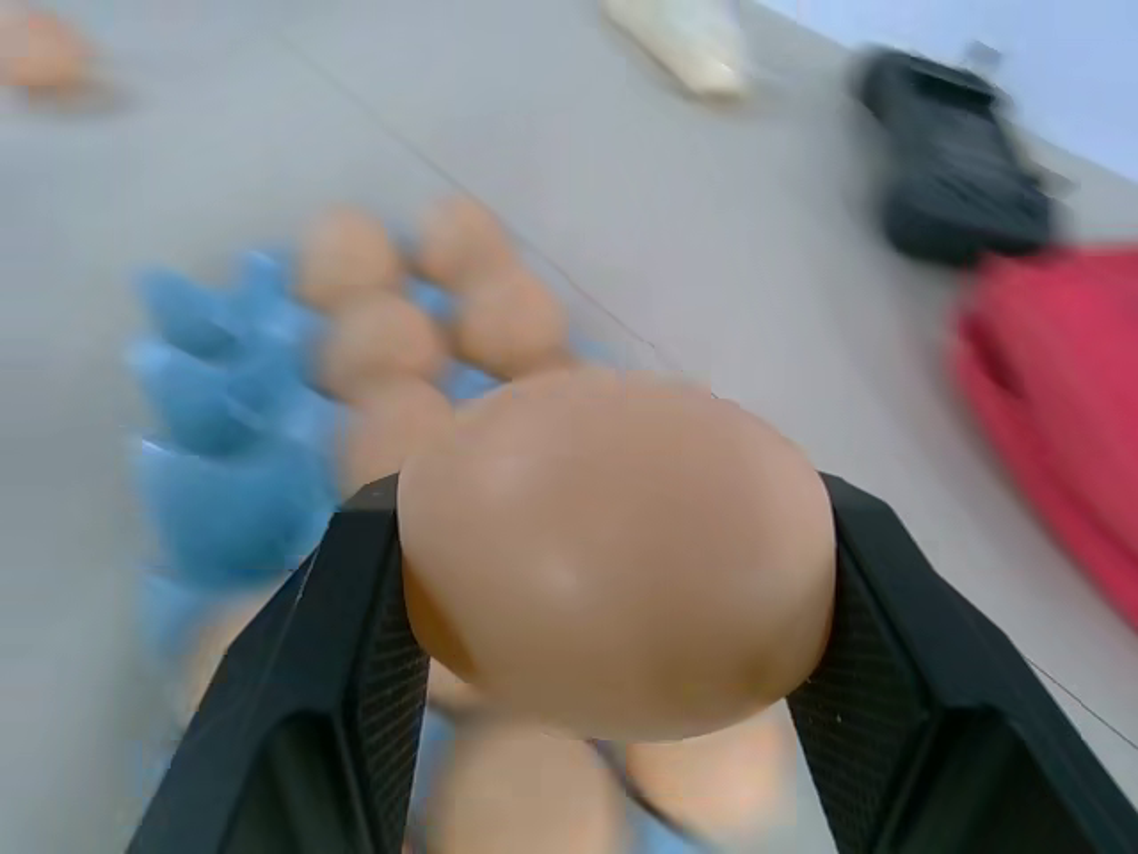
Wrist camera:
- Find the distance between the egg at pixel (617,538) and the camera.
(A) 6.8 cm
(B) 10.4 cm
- A
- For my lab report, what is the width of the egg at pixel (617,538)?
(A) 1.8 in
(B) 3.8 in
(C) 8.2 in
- A
